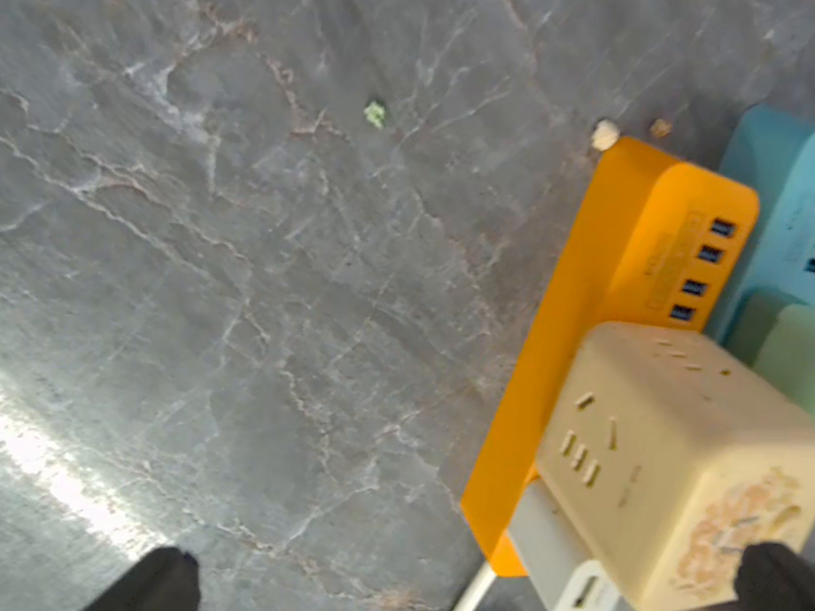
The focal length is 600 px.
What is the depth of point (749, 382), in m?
0.18
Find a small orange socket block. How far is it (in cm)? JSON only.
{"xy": [663, 220], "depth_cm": 19.2}
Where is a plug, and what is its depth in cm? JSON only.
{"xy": [681, 460], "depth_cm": 14.9}
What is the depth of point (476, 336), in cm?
22.1
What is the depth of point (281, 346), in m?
0.19
